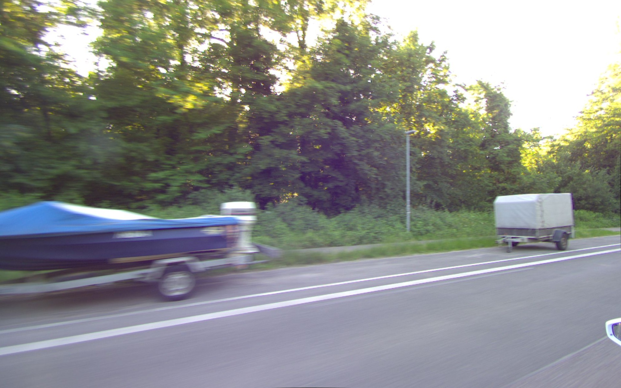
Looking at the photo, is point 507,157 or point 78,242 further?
point 507,157

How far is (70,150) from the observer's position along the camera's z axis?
1285 cm

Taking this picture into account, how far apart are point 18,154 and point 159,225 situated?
36.5ft

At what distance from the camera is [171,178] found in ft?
50.6

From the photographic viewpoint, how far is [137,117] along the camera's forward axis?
14491 mm

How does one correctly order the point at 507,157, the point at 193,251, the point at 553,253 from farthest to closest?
the point at 507,157 > the point at 553,253 > the point at 193,251

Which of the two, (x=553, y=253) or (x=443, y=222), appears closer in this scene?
(x=553, y=253)

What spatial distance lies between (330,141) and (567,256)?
38.7 feet

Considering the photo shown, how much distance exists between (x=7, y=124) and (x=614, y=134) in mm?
52029

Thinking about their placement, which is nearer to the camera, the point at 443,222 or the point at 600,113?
the point at 443,222

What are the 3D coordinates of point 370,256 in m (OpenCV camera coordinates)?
(1.74, 1.73, 9.56)

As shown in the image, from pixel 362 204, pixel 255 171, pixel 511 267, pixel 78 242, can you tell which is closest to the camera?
pixel 78 242

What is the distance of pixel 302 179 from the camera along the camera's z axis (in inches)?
810

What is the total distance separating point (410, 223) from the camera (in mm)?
17229

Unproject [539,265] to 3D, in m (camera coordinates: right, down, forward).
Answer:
(5.65, 1.65, 7.92)

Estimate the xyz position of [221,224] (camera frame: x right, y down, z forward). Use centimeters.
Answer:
(-163, 48, 570)

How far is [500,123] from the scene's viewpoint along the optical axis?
2392cm

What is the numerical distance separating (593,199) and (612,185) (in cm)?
706

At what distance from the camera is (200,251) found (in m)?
5.75

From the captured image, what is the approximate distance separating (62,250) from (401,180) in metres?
18.5

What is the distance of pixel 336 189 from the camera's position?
20.4m

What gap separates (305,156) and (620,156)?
36.1 meters

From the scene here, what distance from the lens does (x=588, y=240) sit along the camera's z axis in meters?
14.1
